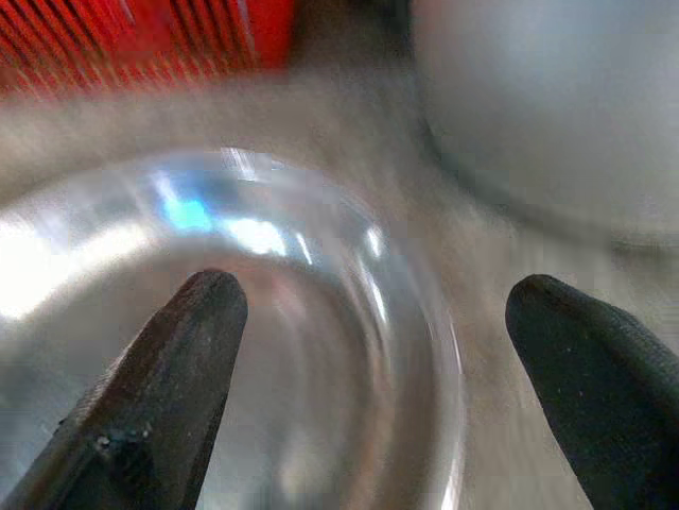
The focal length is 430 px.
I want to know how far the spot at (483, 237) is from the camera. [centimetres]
19.8 cm
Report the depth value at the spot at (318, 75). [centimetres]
30.2 cm
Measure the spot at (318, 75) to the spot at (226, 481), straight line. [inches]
10.2 in
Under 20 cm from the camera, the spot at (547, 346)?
yes
